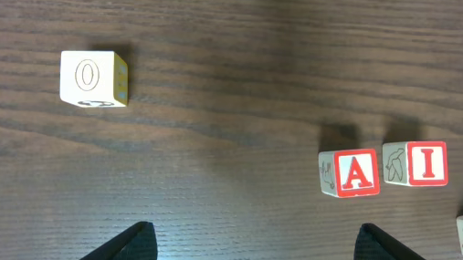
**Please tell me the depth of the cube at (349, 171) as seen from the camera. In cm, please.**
roughly 19.1 centimeters

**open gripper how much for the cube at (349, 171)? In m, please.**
roughly 0.038 meters

